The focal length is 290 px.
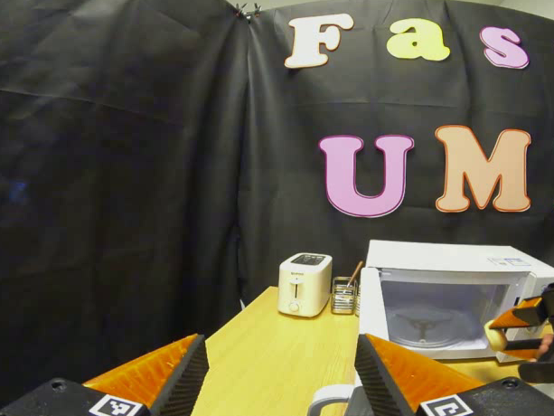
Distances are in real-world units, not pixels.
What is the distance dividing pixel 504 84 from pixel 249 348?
1213 millimetres

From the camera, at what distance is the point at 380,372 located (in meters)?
0.101

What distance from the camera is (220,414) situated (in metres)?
0.341

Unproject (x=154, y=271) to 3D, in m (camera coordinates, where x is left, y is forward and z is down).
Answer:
(0.334, 0.724, 0.197)

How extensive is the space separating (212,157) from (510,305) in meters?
0.953

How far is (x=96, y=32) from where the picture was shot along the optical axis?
483mm

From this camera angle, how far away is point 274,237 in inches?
40.95

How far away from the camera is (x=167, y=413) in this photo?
0.240 ft

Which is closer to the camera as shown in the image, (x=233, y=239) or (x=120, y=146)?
(x=120, y=146)

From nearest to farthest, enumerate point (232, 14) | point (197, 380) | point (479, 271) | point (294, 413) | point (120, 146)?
1. point (197, 380)
2. point (294, 413)
3. point (479, 271)
4. point (120, 146)
5. point (232, 14)

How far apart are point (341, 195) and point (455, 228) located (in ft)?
1.339

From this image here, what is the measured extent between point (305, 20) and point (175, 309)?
134.4 cm

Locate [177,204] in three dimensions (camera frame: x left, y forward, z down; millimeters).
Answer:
(289, 805, -11)

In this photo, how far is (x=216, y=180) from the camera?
945 mm

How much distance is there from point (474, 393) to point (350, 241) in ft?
2.966

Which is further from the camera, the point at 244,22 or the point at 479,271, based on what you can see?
the point at 244,22

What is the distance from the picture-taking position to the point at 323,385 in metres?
0.435

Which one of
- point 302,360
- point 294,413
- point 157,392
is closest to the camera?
point 157,392

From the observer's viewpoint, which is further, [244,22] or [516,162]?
[244,22]

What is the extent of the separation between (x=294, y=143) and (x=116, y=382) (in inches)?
38.55

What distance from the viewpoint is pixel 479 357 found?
42.1cm

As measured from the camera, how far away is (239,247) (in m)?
1.049

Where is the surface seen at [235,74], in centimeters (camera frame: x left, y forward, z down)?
(16.5, 101.2, -59.0)
